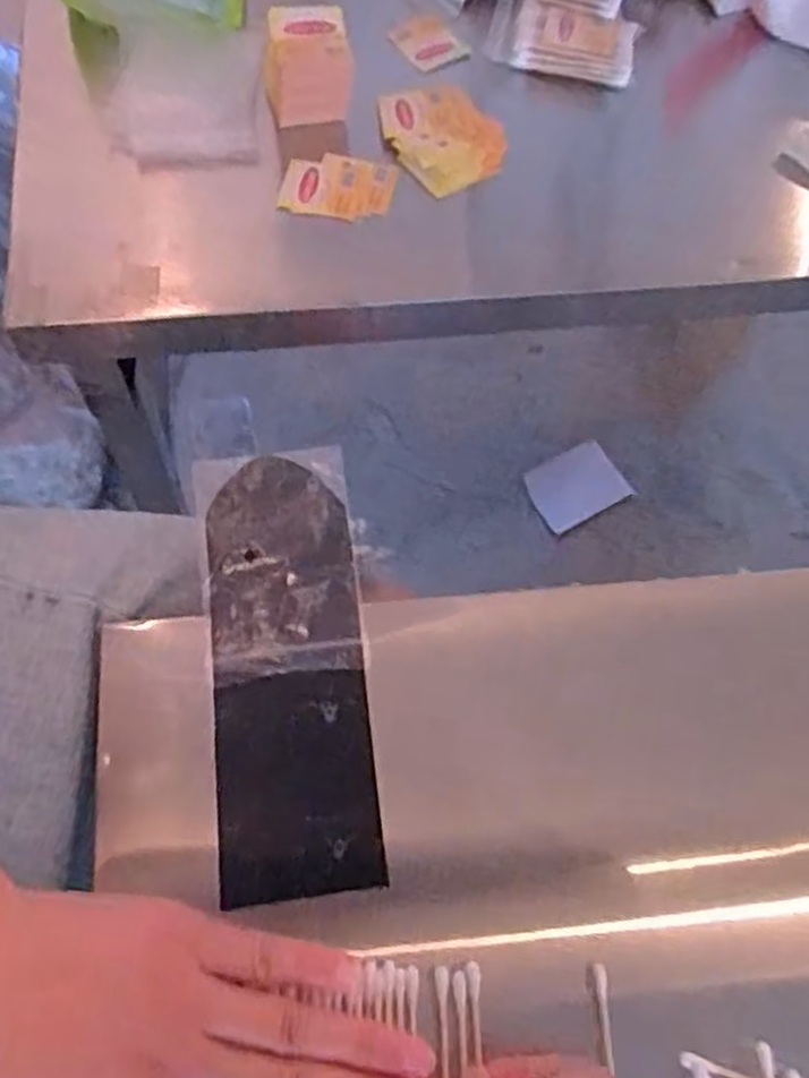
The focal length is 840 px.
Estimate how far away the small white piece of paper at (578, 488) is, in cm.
94.0
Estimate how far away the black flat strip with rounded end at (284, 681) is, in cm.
34.3
